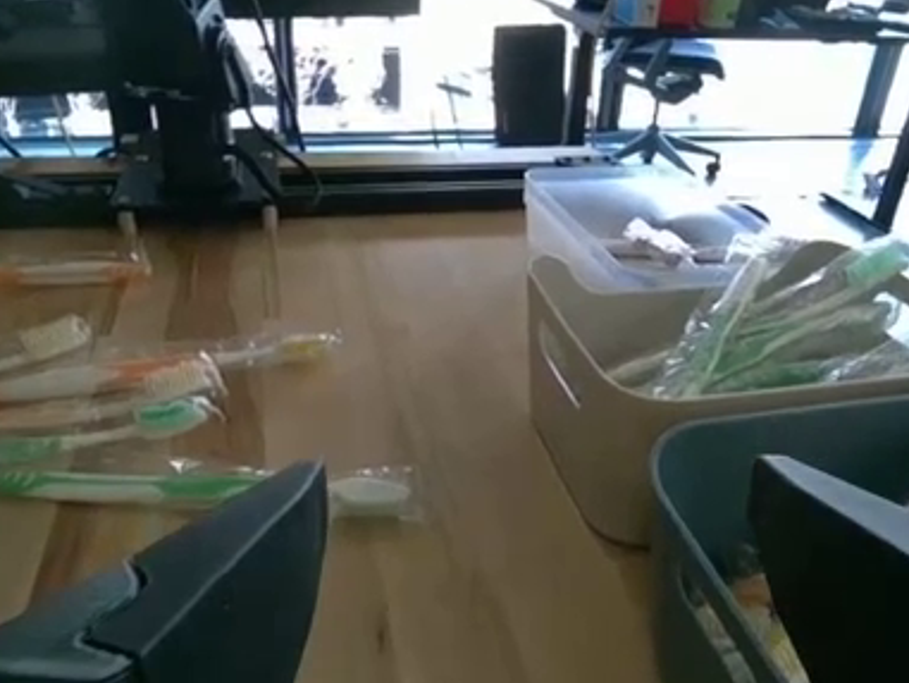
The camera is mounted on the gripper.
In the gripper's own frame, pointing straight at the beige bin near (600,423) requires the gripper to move down.
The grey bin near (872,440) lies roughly 23.5 centimeters from the fingertips.
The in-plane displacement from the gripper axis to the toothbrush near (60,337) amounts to 24.5 centimeters left and 8.7 centimeters down.
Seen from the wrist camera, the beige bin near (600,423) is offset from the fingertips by 3.6 centimeters right.
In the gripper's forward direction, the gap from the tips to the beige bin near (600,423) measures 17.9 centimeters.
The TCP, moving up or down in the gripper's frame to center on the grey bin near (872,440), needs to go 8.0 centimeters down.
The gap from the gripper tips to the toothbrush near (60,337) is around 40.4 centimeters.
